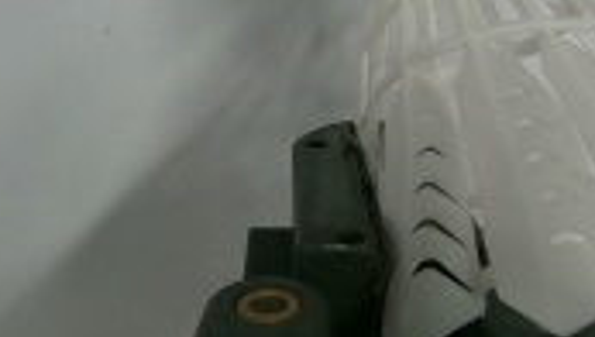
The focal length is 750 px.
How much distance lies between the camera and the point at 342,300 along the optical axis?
8.2cm

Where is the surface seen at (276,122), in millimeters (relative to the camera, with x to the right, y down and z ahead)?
(-4, -8, 132)

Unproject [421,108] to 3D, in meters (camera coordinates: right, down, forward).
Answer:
(0.014, -0.007, 0.086)

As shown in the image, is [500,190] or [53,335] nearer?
[500,190]

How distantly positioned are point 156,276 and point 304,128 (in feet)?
0.119

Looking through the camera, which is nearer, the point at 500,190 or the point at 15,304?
the point at 500,190

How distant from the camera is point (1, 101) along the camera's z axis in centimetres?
12.6

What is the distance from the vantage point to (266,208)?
0.427 ft

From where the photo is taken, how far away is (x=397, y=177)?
3.37 inches

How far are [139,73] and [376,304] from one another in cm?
6.8

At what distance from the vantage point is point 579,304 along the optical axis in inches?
2.89

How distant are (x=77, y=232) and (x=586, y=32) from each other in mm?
85

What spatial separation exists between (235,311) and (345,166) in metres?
0.031

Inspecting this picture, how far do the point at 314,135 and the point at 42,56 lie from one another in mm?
49

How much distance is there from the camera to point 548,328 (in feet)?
0.240

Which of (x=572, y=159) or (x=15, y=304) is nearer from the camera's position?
(x=572, y=159)

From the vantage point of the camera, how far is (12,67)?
4.99 inches

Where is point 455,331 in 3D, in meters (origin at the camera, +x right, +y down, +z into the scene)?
(0.017, 0.017, 0.079)

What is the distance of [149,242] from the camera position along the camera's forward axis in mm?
127

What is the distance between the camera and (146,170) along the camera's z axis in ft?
0.420
